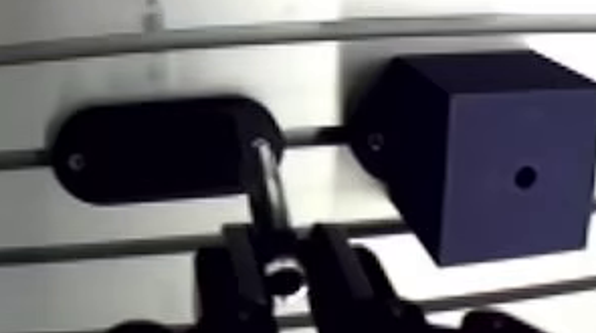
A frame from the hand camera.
Query: Estimate the distance between the camera and the low oval holder at (x=142, y=150). Reply in plain English.
Result: The low oval holder at (x=142, y=150) sits about 33.6 cm away.
Query: What distance is there between the dark cube-shaped block at (x=493, y=156) and point (x=576, y=144)? Reply in plain English.
Result: My estimate is 4.0 cm.
Query: Point (x=75, y=317) closer than point (x=576, y=144)? Return a boolean.
Result: False
Query: Distance of point (x=150, y=271) from the lens? Reply in plain English.
Result: 37.4 cm or so.
Query: The dark cube-shaped block at (x=493, y=156) or point (x=405, y=273): which one is nearer the camera? Reply in plain English.
Result: The dark cube-shaped block at (x=493, y=156) is closest.
Query: i need the depth for point (x=512, y=158)
Reply in plain English.
Result: Close to 31.0 cm.
Query: Determine whether point (x=5, y=95) is located at a distance greater than 50 cm from the camera. Return a boolean.
Result: False
Query: Camera distance of point (x=57, y=257)? Reply in plain English.
Result: Depth: 36.6 cm.
